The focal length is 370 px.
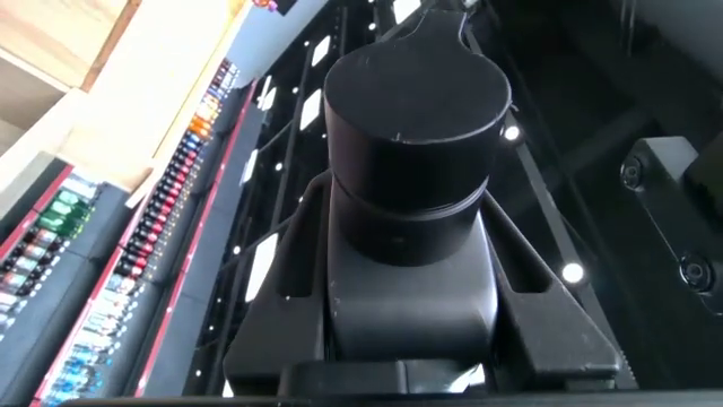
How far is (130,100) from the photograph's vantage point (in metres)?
0.824

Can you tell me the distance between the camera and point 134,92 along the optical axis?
0.847 metres

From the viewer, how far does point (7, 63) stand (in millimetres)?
612

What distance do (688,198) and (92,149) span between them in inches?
36.23

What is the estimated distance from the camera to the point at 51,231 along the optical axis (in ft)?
7.313

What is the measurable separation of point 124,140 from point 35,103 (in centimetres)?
14.8

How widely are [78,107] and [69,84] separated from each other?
4.6cm

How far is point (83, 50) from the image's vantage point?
602mm

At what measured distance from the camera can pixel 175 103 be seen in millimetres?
905

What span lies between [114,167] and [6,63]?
243mm

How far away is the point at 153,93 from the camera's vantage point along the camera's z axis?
0.881m

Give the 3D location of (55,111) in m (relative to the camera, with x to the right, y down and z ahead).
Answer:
(-0.475, -0.141, 0.565)

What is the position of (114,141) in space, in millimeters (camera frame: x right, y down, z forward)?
(-503, -122, 743)

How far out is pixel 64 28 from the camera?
57.9 centimetres

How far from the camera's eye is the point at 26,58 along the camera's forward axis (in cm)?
60.5

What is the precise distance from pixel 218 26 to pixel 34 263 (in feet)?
6.253

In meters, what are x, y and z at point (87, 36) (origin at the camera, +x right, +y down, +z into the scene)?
(-0.442, -0.267, 0.588)
